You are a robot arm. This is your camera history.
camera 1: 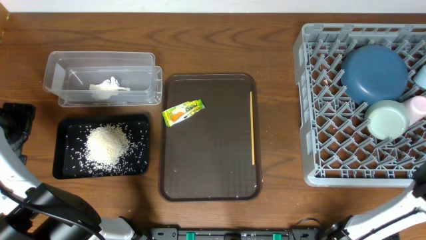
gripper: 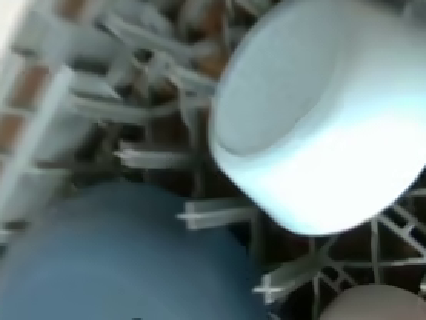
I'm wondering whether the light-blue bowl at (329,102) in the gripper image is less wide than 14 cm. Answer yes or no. yes
